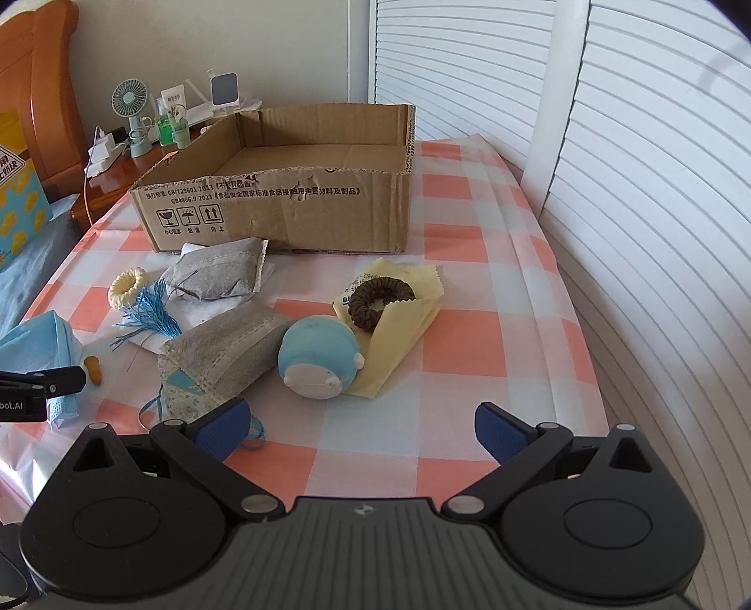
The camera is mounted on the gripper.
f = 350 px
[INFO] the light blue squishy toy physical width (mm): 46
[INFO] distance between the light blue squishy toy located at column 322, row 359 and the blue tassel located at column 149, row 314 (mm): 169
[INFO] the yellow cloth located at column 402, row 323 distance from viewpoint (mm): 216
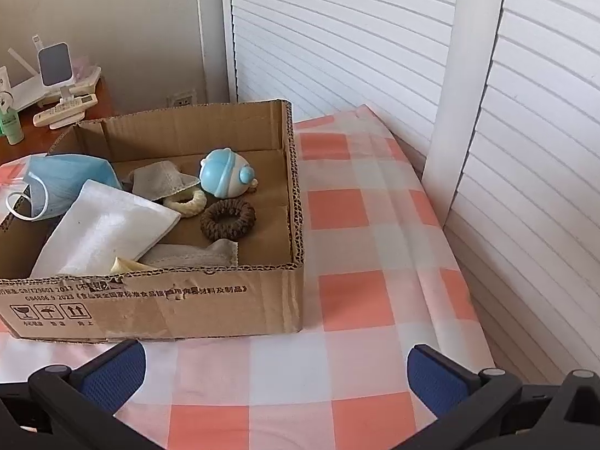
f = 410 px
[INFO] the brown scrunchie physical width (mm): 48
[INFO] distance between the brown scrunchie located at column 229, row 217 and the cardboard box located at column 256, row 296 (mm): 122
[INFO] the brown scrunchie distance from viewpoint (mm): 368
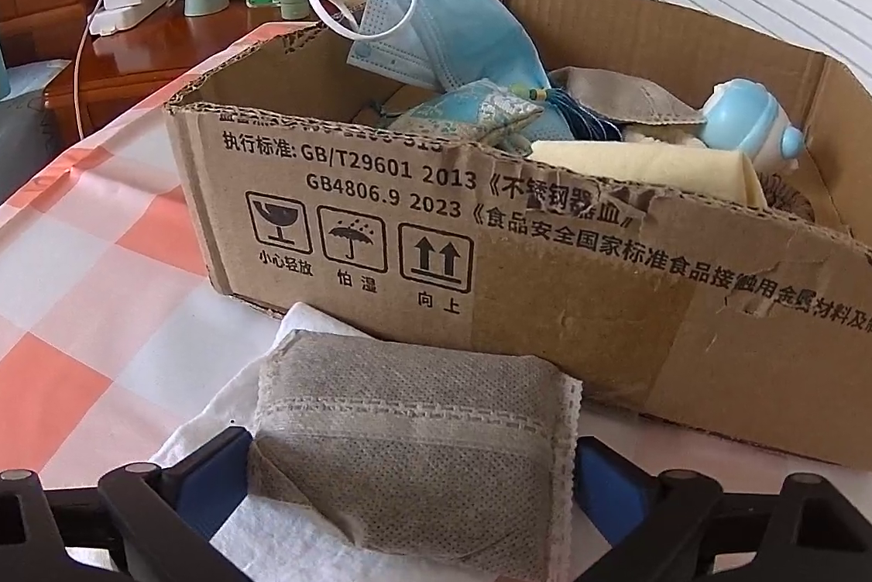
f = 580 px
[INFO] distance between the face mask located at column 430, row 28 and the cardboard box located at column 826, row 342 (mm): 199
[INFO] the grey stitched pouch located at column 443, row 454 distance from viewpoint (mm): 126
